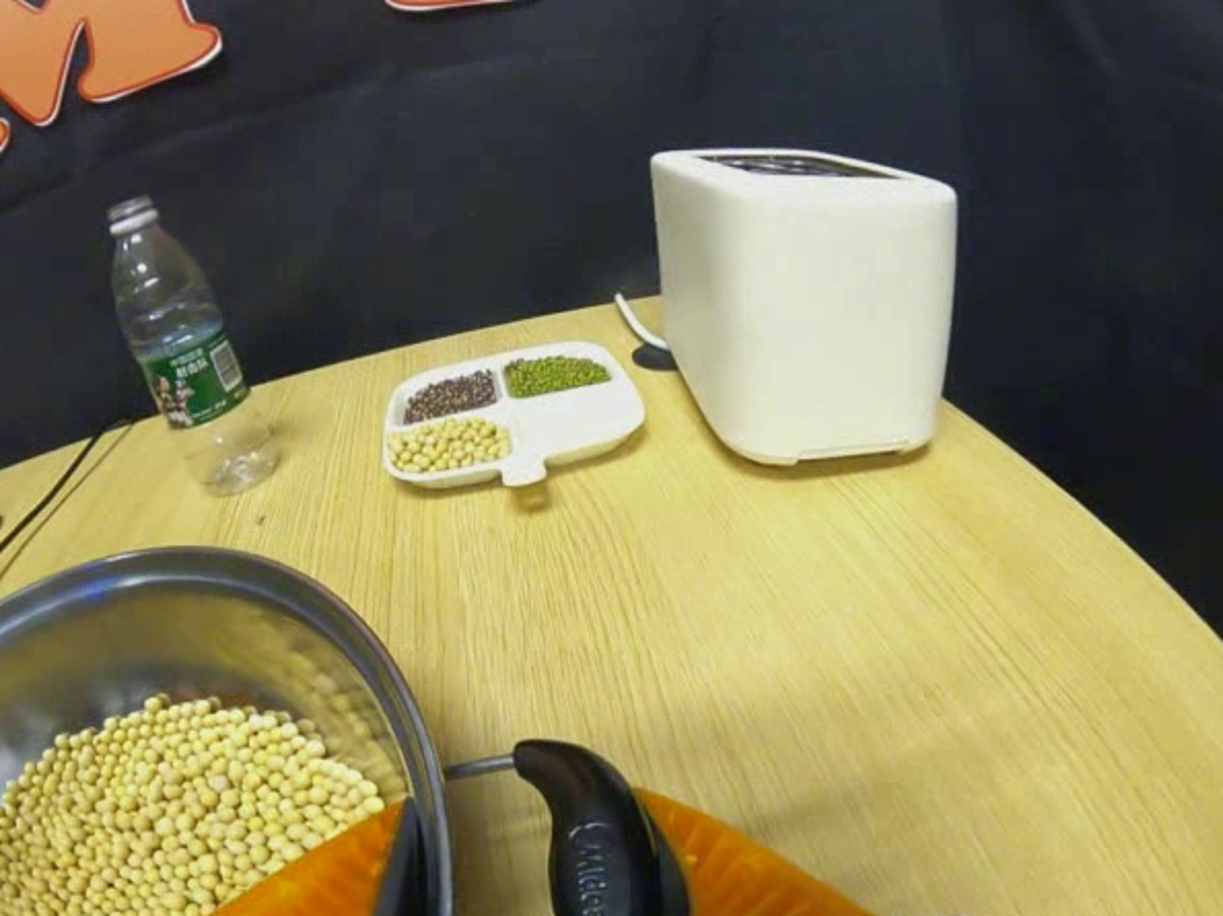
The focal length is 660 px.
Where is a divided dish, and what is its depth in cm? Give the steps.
Pixel: (513, 410)
Opposite edges: (384, 448), (637, 390)
Apparent size = √((637 - 384)² + (448 - 390)²) = 260 px
Actual size ≈ 16.1 cm
Depth = focal length × actual size / apparent size = 660 × 16.1 / 260 = 40.9 cm
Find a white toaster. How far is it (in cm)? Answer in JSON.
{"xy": [814, 299], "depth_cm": 26.3}
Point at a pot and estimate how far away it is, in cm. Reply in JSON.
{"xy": [81, 649], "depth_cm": 22.1}
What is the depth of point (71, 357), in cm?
58.9
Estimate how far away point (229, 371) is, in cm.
38.6
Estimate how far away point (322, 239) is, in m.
0.58
